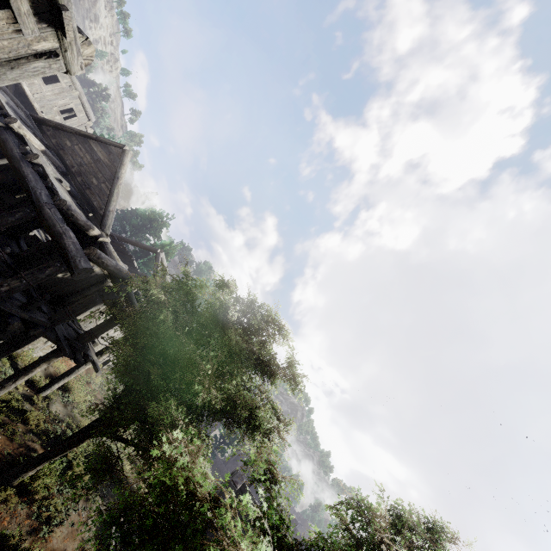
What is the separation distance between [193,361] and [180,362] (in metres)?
0.35

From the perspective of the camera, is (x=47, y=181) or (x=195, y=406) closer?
(x=195, y=406)

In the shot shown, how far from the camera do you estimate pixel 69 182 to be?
40.1 feet

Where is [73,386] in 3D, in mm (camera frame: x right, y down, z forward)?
(-10248, 5616, 13984)

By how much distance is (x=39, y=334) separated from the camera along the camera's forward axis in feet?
29.9

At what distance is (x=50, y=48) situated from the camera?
475 centimetres

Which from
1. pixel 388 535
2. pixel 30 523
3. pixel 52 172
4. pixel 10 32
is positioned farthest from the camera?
pixel 52 172

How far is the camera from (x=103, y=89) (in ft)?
205

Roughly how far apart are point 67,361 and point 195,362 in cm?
1276

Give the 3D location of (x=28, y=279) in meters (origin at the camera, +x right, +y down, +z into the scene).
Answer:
(-6.88, 0.11, 7.68)

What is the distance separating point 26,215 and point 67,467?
9145 millimetres

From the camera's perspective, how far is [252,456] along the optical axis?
3678 millimetres

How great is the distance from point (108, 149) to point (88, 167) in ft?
4.88

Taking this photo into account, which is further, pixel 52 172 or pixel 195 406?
pixel 52 172

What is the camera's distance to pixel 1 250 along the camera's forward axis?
7.82 meters

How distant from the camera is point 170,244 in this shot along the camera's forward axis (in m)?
33.1

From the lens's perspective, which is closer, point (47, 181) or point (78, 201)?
point (47, 181)

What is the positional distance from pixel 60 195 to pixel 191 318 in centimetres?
624

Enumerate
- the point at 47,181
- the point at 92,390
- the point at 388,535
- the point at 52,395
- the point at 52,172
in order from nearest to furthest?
the point at 388,535
the point at 47,181
the point at 52,172
the point at 52,395
the point at 92,390

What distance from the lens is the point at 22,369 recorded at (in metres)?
10.4

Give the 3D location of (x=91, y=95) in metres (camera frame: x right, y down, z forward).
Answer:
(-41.26, -40.49, 61.84)

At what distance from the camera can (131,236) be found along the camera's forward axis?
3794 cm

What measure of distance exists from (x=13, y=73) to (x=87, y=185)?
8890 mm
